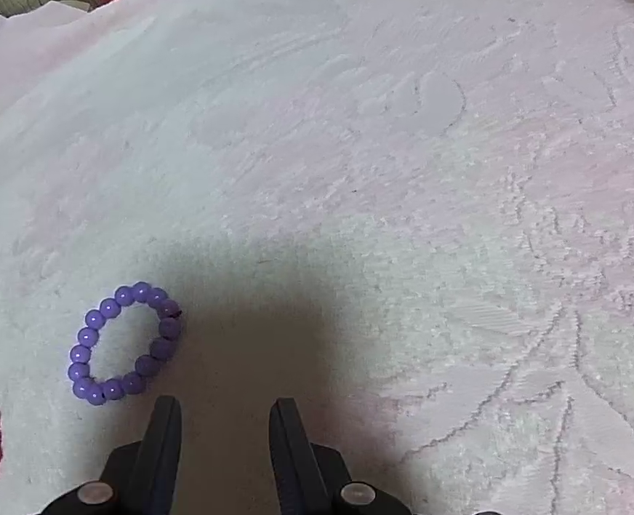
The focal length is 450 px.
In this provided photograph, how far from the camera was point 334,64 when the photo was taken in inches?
10.72

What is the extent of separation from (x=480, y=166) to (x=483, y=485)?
13.9 centimetres

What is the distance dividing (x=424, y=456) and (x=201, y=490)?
0.261 ft

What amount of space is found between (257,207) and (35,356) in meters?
0.14

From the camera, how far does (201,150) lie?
0.815 feet

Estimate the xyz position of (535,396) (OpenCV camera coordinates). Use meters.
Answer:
(0.080, 0.046, 0.141)

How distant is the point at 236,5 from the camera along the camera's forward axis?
1.245 feet

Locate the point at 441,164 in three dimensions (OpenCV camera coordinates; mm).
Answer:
(61, -44, 207)

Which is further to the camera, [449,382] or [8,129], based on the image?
[8,129]

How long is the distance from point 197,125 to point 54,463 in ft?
0.69

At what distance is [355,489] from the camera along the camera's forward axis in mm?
78

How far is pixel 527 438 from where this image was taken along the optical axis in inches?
5.21

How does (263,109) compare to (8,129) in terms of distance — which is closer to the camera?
(263,109)

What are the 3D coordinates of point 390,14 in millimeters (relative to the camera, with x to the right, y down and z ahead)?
(64, -183, 303)

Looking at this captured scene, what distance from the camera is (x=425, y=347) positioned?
158 mm

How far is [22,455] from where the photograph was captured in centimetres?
16.0

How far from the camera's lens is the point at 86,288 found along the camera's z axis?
209 millimetres

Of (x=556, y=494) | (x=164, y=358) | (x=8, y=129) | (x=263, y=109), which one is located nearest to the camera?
(x=556, y=494)

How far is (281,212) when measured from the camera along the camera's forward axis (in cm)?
20.8

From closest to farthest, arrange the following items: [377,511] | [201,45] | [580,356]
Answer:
[377,511] → [580,356] → [201,45]

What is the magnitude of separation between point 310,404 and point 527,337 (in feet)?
0.28

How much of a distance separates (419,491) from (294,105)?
0.21 metres

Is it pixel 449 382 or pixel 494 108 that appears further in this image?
pixel 494 108
